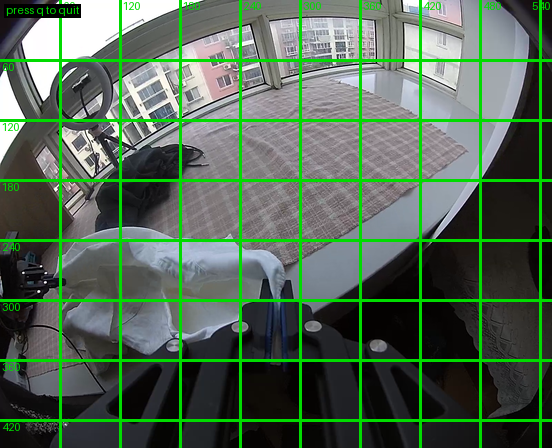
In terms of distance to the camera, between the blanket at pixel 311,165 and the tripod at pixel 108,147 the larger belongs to the tripod.
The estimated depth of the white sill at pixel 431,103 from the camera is 53.9 centimeters.
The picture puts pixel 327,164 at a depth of 41.0 centimeters.
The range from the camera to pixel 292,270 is 30.0 centimeters.
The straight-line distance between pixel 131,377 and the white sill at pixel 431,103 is 96.7 centimeters.
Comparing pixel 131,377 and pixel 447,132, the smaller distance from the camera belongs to pixel 131,377.
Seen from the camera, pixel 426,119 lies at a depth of 47.4 centimeters.
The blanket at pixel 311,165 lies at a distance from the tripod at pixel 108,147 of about 65.2 centimeters.
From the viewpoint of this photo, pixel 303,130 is 49.7 centimeters away.
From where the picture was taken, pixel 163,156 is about 47.5 centimeters away.
